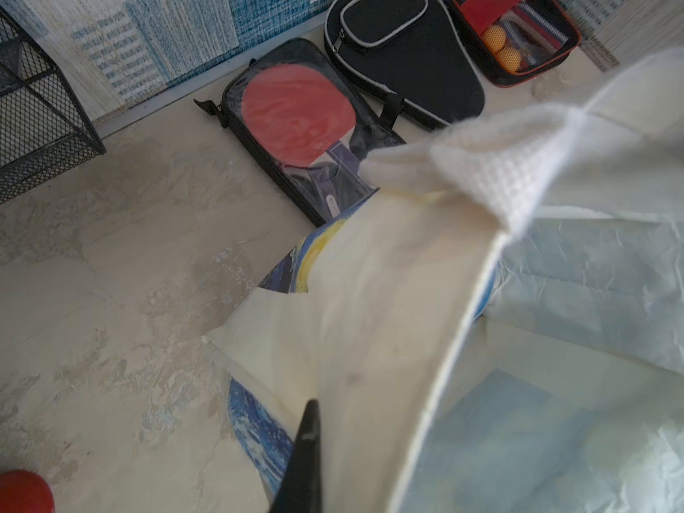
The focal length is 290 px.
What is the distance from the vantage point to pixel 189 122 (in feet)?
1.318

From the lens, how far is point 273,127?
391 mm

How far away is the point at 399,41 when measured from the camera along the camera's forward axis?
0.435 metres

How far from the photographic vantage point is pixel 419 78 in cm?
42.8

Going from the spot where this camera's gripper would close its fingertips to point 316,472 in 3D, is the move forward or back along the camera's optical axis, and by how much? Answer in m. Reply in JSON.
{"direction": "back", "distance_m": 0.026}

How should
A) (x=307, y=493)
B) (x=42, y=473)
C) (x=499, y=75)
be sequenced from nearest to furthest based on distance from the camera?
(x=307, y=493) < (x=42, y=473) < (x=499, y=75)

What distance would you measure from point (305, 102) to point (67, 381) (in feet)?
1.464

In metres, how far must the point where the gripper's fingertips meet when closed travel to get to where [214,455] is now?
0.322

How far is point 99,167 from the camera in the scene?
1.221ft

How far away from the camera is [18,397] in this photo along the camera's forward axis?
0.315 meters

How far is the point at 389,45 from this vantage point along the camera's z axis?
43.2 centimetres

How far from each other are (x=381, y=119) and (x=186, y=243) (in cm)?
32.1

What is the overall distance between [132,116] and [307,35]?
11.55 inches

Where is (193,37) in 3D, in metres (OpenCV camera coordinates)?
(-0.216, -0.299, 0.398)

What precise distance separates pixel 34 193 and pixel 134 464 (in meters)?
0.346

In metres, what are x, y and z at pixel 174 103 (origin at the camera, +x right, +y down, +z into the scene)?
(-0.247, -0.212, 0.405)

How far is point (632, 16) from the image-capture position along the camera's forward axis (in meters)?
0.502

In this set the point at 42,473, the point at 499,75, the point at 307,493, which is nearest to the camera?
the point at 307,493

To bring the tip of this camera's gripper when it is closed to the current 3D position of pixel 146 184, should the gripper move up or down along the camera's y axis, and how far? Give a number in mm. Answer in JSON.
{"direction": "up", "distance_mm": 141}

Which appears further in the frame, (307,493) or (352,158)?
(352,158)

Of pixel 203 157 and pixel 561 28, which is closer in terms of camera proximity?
pixel 203 157

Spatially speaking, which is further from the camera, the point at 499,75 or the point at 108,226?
the point at 499,75

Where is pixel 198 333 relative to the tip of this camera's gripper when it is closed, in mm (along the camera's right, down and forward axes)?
(-175, 42, 255)

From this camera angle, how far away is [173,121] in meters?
0.399

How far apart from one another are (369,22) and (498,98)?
235mm

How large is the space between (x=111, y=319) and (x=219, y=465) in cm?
20.9

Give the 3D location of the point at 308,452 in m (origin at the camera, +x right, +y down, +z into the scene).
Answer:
(-0.009, 0.047, 0.074)
